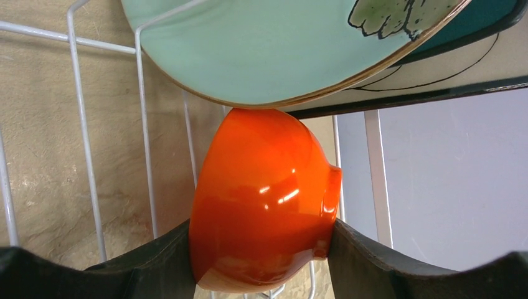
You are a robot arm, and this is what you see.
**To centre the dish rack near (15, 28) in view, should the wrist camera pan right or left?
(a) right (b) left**
(b)

**Suppose someone pokes the dish rack near (15, 28) so it slides left in the picture; does it go away from the centre or toward the centre of the frame?
(a) away from the centre (b) toward the centre**
(a)

